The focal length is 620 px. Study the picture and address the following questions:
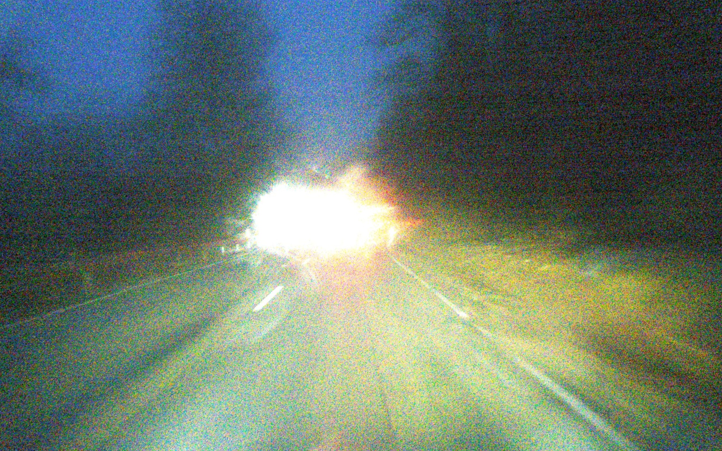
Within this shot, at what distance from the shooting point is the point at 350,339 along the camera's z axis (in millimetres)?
8248

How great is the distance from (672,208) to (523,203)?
972cm

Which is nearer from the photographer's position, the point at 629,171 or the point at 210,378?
the point at 210,378

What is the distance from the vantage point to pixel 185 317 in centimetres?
1045

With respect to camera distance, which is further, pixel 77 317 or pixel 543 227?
pixel 543 227

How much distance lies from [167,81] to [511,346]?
39.2 meters

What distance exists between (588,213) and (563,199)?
0.90 m

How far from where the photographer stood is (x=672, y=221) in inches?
587

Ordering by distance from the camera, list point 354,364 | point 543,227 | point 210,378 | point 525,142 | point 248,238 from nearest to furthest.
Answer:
point 210,378
point 354,364
point 543,227
point 525,142
point 248,238

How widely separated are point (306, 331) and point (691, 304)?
5.05m

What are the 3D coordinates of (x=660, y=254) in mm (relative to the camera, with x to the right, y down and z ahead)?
(5073, 468, 10485)

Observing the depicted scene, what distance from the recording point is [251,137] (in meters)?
60.8

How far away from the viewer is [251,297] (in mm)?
13192

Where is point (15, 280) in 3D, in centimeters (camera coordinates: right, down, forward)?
(-627, 95, 1136)

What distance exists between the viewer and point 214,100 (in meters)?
44.9

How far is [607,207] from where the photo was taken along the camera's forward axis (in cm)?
1683

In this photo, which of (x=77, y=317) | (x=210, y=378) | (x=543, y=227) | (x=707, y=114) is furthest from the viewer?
(x=543, y=227)

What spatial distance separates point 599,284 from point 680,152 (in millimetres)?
5893

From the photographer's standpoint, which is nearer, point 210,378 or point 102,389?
point 102,389

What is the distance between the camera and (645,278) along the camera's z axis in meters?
9.28

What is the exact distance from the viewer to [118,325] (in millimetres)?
9850

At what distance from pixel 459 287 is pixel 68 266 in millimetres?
8488

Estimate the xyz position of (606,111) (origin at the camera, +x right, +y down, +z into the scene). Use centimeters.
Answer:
(630, -278, 1587)
